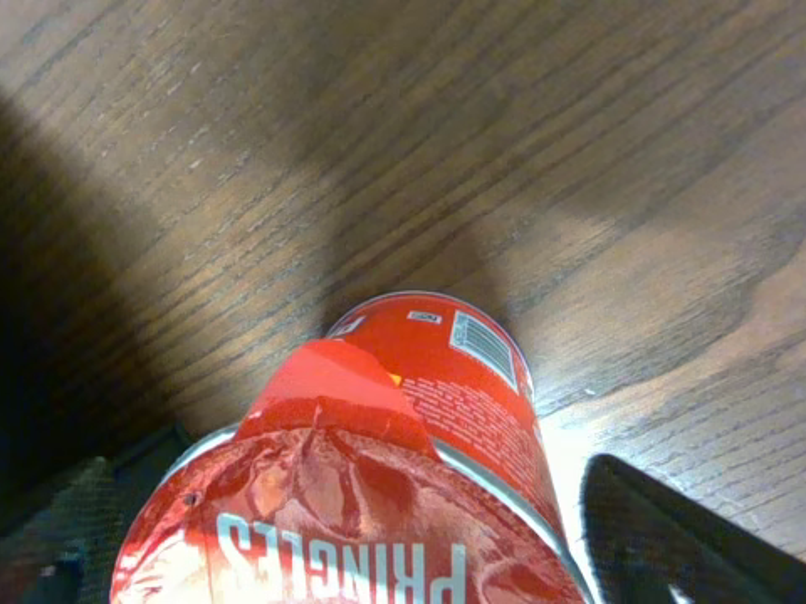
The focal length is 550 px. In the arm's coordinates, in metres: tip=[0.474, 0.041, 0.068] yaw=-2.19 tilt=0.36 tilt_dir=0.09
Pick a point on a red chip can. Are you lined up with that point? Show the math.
Red chip can: pixel (366, 497)
Going straight down, the gripper lands at: (340, 498)
Gap right in the picture: about 0.009 m
Gap up in the picture: about 0.014 m
Picture right, in the arm's axes = (cos(yaw), sin(yaw)) = (cos(-2.19), sin(-2.19)) = (-0.580, -0.814)
Picture up, in the arm's axes = (-sin(yaw), cos(yaw)) = (0.814, -0.580)
Move = gap right * picture right + gap up * picture up = 0.009 * (-0.580, -0.814) + 0.014 * (0.814, -0.580) = (0.006, -0.015) m
Target = tip + move = (0.474, 0.041) + (0.006, -0.015) = (0.480, 0.026) m
Length of the move = sqrt(0.006^2 + (-0.015)^2) = 0.016 m
Lined up (within 0.02 m)? 0.016 < 0.02, so yes
